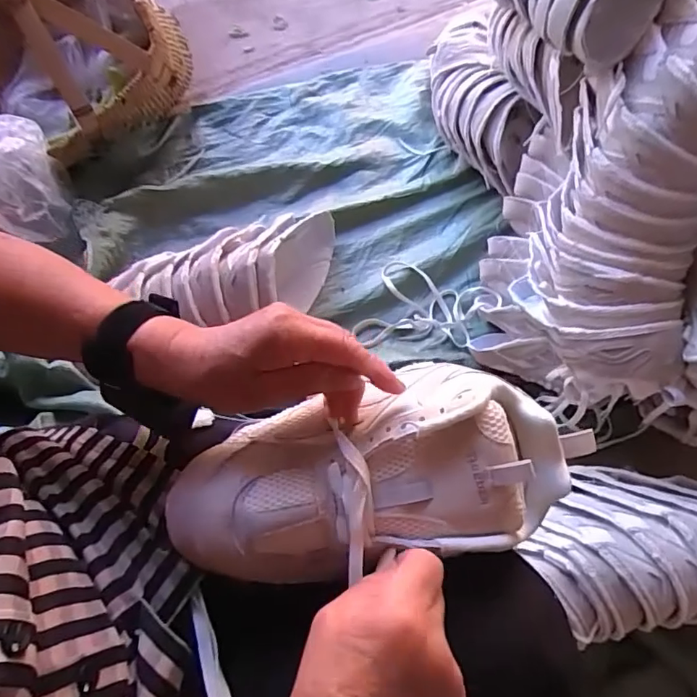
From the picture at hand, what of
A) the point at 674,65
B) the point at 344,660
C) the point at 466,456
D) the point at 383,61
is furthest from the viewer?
the point at 383,61

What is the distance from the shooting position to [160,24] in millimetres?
909

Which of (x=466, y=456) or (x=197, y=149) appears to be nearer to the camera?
(x=466, y=456)

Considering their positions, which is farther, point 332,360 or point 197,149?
point 197,149

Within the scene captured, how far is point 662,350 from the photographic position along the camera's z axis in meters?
0.567

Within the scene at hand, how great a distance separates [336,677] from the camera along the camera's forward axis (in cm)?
23.8

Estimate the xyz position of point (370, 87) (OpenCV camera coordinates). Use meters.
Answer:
(0.046, -0.557, 1.100)

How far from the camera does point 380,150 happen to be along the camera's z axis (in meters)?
1.008

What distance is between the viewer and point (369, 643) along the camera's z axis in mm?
241

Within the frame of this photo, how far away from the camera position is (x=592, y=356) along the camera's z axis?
0.584 metres

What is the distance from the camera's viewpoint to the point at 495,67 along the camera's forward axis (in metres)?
0.877

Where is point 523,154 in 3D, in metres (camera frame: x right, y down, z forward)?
(0.281, -0.311, 0.829)

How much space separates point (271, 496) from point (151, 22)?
0.912 meters

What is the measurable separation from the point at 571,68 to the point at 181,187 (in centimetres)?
65.5

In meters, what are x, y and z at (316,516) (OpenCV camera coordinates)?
(-0.020, 0.103, 0.317)

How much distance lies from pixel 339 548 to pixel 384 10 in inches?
50.80

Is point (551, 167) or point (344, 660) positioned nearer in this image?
point (344, 660)

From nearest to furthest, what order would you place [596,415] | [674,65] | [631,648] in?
[674,65]
[631,648]
[596,415]

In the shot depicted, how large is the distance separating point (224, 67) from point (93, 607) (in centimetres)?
119.8

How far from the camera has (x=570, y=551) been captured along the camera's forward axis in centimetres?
55.4

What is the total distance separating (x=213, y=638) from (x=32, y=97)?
1.082m

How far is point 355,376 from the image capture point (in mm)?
320

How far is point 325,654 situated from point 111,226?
81.8cm
